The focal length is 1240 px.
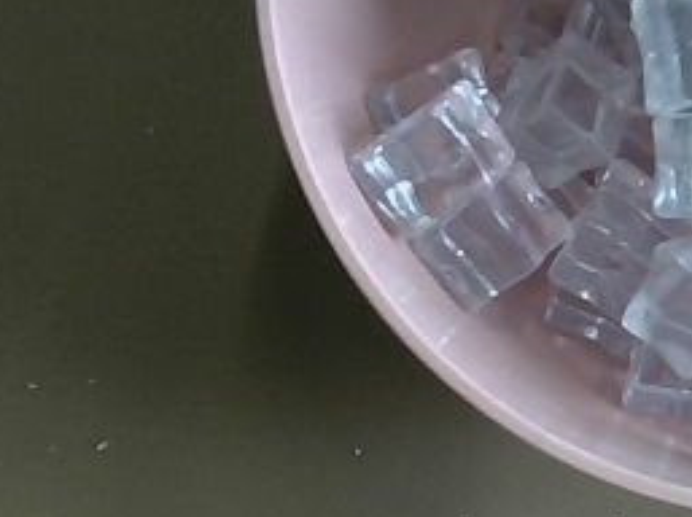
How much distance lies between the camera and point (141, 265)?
0.336m

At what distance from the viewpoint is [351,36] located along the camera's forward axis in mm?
271

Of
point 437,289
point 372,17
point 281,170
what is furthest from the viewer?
point 281,170

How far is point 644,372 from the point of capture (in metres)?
0.258

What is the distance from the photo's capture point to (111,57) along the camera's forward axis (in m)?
0.342

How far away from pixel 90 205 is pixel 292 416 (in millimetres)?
77

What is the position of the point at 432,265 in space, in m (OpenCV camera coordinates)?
(0.018, 0.001, 0.261)

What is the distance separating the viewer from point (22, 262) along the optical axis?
1.121 ft

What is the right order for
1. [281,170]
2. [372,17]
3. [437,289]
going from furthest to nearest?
[281,170], [372,17], [437,289]

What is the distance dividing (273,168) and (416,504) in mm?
96

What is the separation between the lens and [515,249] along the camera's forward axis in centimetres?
26.2

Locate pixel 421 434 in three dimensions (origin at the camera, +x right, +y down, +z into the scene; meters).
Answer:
(0.019, 0.046, 0.321)

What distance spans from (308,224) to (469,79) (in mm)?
77

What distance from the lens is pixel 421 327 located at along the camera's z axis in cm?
23.1

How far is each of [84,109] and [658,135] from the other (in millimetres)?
166

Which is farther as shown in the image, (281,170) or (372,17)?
(281,170)

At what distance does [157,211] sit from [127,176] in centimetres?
1.2

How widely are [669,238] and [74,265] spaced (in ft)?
0.538

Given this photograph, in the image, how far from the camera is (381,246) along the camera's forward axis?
0.245m

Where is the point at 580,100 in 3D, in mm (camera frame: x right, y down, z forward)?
(50, -33, 266)

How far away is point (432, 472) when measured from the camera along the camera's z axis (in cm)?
32.0

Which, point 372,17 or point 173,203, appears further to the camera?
point 173,203
